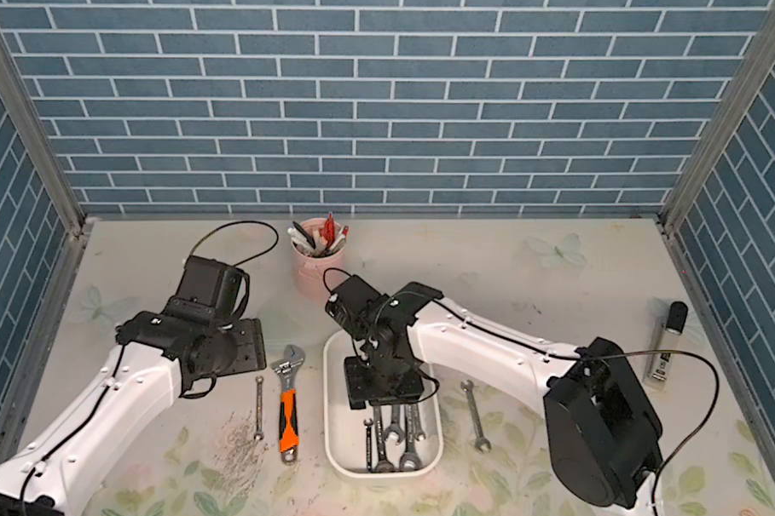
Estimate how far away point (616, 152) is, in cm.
115.5
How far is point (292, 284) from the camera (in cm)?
112.5
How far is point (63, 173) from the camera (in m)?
1.178
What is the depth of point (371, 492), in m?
0.893
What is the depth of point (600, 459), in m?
0.540
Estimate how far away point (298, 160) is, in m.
1.159
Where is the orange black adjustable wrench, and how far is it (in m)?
(293, 358), 1.017 m
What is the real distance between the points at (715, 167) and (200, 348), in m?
1.004
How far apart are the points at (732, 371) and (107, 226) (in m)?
1.174
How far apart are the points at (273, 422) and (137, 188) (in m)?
0.556
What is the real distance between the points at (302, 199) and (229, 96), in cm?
26.3
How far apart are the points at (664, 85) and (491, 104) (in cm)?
28.5
